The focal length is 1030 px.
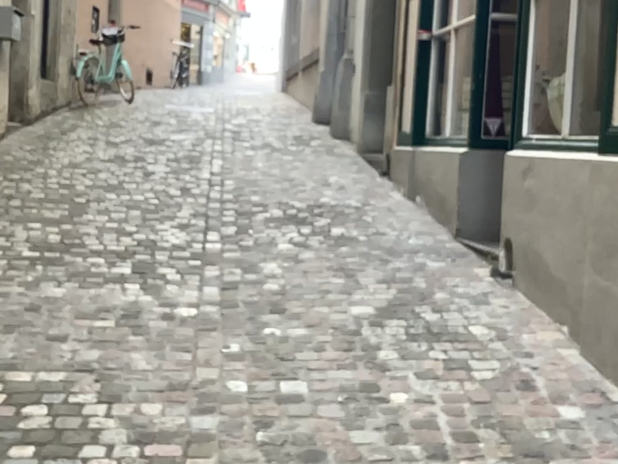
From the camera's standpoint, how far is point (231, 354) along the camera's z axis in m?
3.95

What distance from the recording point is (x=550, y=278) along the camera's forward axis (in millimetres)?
4562

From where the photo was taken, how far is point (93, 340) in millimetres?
4046

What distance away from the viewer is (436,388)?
3.67 m

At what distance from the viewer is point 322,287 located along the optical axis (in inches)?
194

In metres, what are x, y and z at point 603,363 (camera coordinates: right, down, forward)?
(1.09, 0.49, 3.87)

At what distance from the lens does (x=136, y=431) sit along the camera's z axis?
10.6 ft

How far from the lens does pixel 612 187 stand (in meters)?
3.81

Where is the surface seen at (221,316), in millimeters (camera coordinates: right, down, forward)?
(-374, 362, 4424)

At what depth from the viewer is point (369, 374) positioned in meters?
3.79

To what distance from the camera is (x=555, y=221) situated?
4.51m
